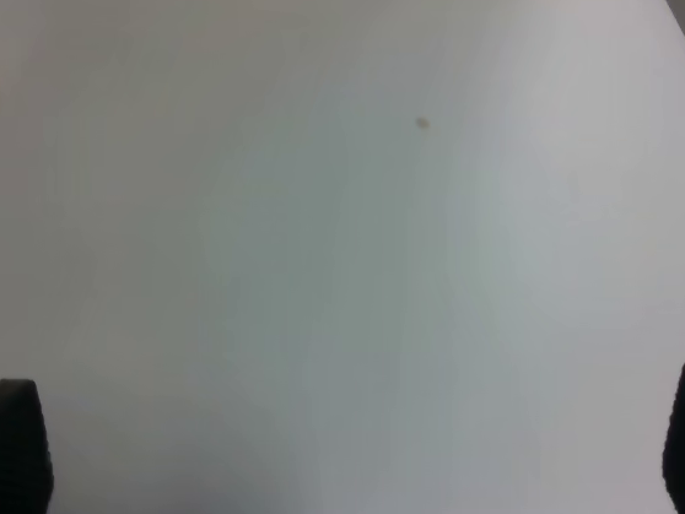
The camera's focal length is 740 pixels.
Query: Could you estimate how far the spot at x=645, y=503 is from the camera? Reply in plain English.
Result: 0.332 metres from the camera.
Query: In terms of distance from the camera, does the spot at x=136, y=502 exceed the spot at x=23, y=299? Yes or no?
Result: No
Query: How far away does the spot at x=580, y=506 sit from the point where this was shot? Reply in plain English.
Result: Roughly 0.331 metres.
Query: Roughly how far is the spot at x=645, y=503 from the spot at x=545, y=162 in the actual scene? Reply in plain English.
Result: Estimated: 0.194 metres.
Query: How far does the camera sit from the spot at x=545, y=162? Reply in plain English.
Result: Depth: 0.434 metres.
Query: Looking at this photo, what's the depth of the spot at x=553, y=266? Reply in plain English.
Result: The spot at x=553, y=266 sits about 0.396 metres away.
